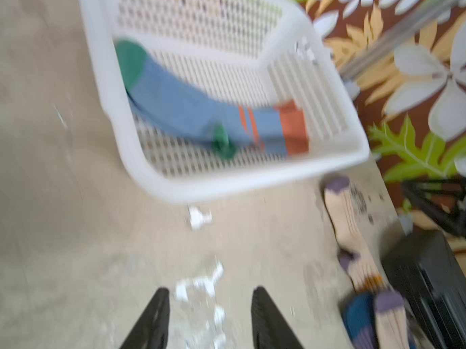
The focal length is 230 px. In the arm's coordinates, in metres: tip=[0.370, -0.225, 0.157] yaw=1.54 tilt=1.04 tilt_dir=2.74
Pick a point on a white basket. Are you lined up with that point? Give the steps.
White basket: pixel (219, 30)
Where the gripper would land if lowered vertically: (131, 298)
Error right in the picture ≈ 0.065 m
Error up in the picture ≈ 0.337 m
Picture right, in the arm's axes = (cos(yaw), sin(yaw)) = (cos(1.54), sin(1.54)) = (0.031, 1.000)
Picture up, in the arm's axes = (-sin(yaw), cos(yaw)) = (-1.000, 0.031)
Move = error right · picture right + error up · picture up = 0.065 · (0.031, 1.000) + 0.337 · (-1.000, 0.031) = (-0.335, 0.075) m
New position = tip + move = (0.370, -0.225) + (-0.335, 0.075) = (0.035, -0.150) m
Length of the move = √((-0.335)² + 0.075²) = 0.343 m
Lined up (within 0.02 m)? 0.343 ≥ 0.02, so no
